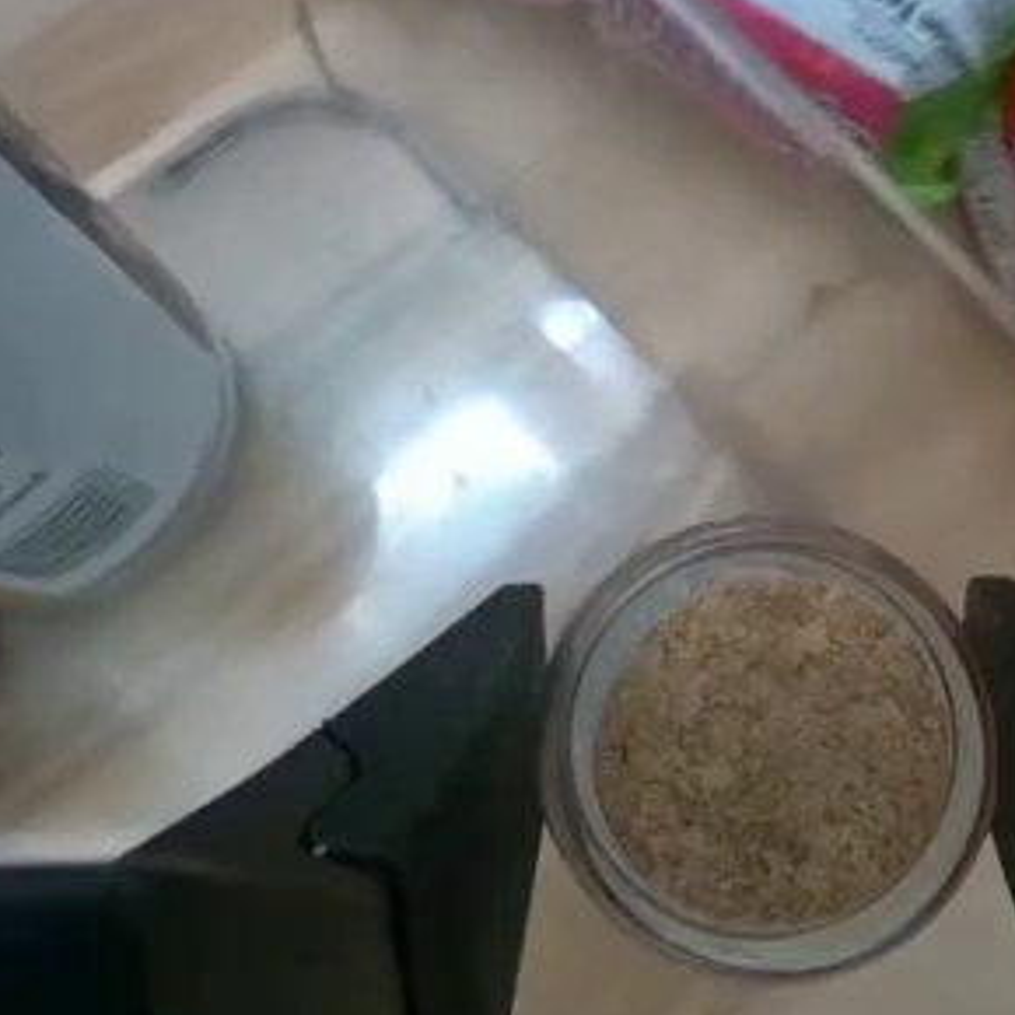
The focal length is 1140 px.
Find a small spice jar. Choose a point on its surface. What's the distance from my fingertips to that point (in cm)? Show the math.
Where the fingertips would meet: pixel (770, 636), depth ≈ 11.0 cm
Small spice jar: pixel (771, 719), depth ≈ 9.4 cm
Ahead = object depth - fingertip depth = 9.4 - 11.0 = -1.6 cm
Right of the fingertips ≈ -0.1 cm
Down from the fingertips ≈ 0.4 cm
Total distance = √(ahead² + right² + down²) = √((-1.6)² + (-0.1)² + 0.4²) = 1.7 cm
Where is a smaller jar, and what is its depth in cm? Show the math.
Position in the image: (733, 551)
Edge pixels: (768, 519), (768, 974)
Size in pixels = 974 - 519 = 455 px
Physical size ≈ 3.7 cm
Depth = focal length × physical size / size in pixels = 1140 × 3.7 / 455 = 9.3 cm
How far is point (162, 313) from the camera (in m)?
0.145
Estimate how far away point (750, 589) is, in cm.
9.7
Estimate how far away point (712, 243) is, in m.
0.195
